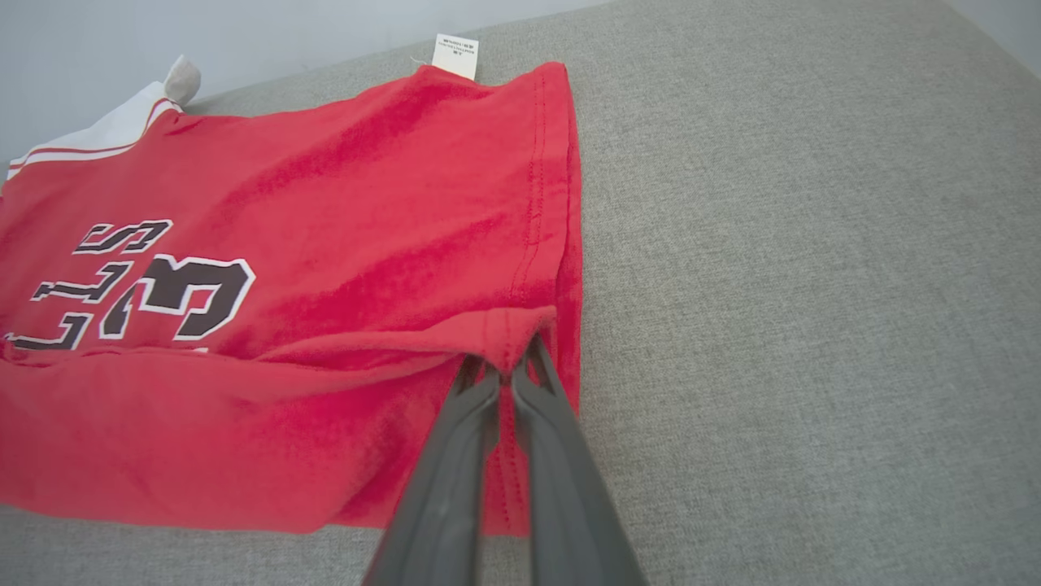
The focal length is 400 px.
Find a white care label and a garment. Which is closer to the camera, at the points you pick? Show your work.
White care label: pixel (453, 47), depth ≈ 23.1 cm
Garment: pixel (265, 265), depth ≈ 17.8 cm
Compare the depths: 17.8 < 23.1
Closer to the camera: garment
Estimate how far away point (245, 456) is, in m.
0.117
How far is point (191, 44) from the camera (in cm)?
39.6
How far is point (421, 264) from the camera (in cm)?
16.9
